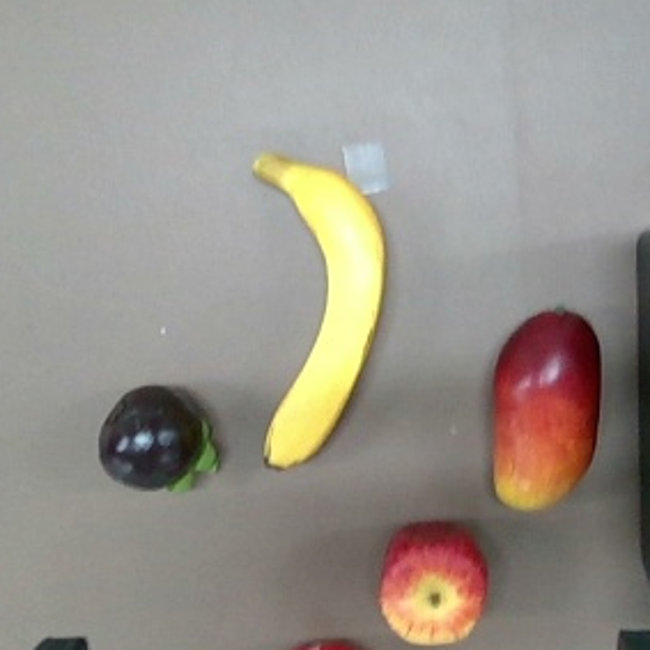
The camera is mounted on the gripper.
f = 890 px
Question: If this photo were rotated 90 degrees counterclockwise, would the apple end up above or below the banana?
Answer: Above.

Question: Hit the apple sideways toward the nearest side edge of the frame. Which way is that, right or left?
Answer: Right.

